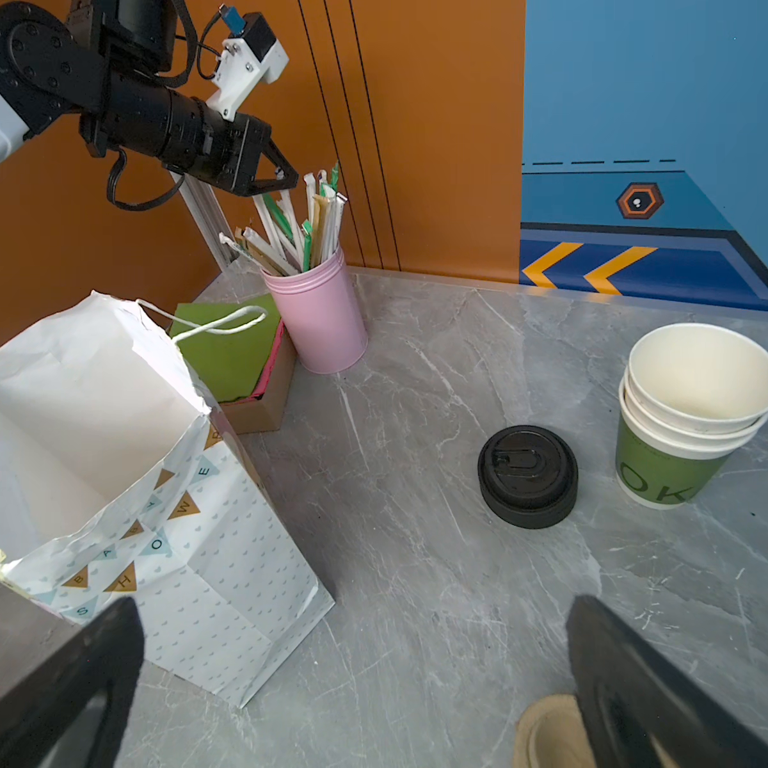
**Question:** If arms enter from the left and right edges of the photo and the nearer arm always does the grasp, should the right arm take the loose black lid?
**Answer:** Yes

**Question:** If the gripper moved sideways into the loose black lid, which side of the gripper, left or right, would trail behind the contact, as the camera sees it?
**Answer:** Left

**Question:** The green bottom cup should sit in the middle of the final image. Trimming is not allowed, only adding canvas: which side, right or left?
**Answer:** Right

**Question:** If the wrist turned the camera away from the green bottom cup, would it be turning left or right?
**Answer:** Left

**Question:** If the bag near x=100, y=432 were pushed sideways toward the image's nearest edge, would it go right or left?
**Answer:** Left

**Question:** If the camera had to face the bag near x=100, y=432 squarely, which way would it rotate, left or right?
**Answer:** Left

